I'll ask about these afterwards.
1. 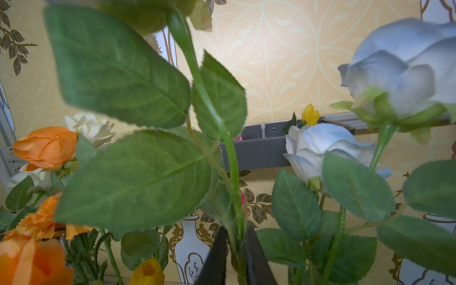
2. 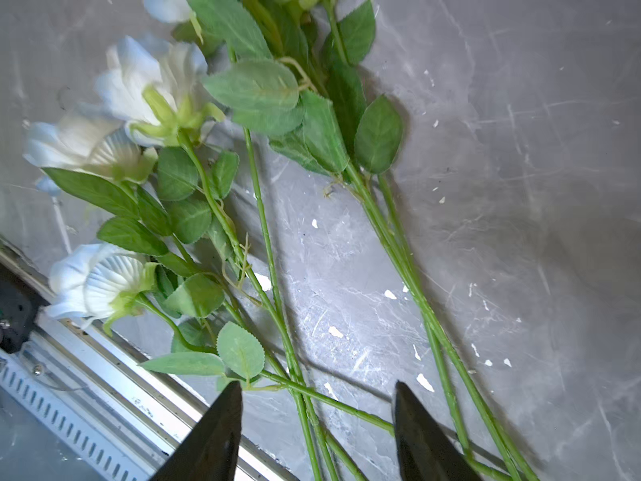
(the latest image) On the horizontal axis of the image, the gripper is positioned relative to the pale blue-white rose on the right.
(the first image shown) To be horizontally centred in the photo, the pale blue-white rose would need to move left.
